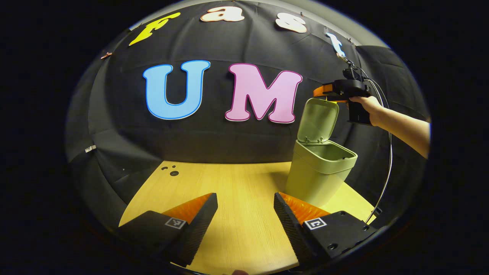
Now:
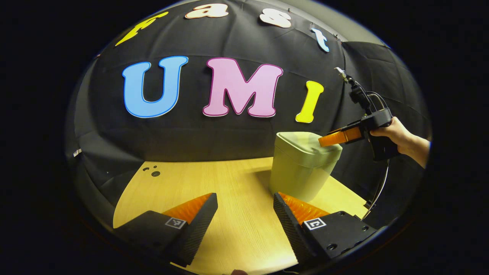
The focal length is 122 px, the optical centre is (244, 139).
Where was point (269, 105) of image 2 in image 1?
[289, 112]
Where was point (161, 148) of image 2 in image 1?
[181, 149]
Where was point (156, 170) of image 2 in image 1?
[175, 169]
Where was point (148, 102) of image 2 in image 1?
[171, 104]
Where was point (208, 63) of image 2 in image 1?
[230, 69]
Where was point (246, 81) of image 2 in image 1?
[267, 87]
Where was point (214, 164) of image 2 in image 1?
[233, 167]
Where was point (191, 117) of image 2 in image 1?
[214, 121]
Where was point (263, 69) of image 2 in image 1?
[283, 76]
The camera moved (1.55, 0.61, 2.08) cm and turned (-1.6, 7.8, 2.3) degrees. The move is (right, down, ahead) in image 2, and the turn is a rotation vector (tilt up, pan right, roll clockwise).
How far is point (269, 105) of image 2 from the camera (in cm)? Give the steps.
In image 1: (289, 112)
Lens distortion: too large to triangulate
Depth ≈ 56.2 cm
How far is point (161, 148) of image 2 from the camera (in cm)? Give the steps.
In image 1: (181, 149)
Lens distortion: too large to triangulate
Depth ≈ 53.0 cm
